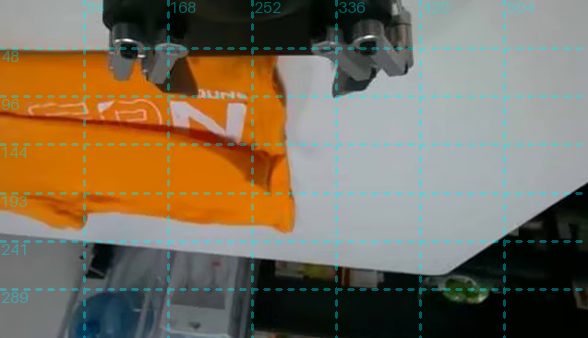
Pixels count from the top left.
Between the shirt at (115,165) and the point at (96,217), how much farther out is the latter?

~16.3 centimetres.

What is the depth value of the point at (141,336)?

~152.6 centimetres.

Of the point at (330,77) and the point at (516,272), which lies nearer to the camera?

The point at (330,77).

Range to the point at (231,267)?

~158.4 centimetres.

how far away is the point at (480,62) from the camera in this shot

~22.1 centimetres.

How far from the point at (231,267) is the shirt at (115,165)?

~128.6 centimetres.

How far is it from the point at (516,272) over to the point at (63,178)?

~183.4 centimetres.

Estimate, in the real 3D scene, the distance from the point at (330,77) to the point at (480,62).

~9.1 centimetres.

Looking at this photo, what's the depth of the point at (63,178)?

~42.0 centimetres.

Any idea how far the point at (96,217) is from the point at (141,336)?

~123.2 centimetres.

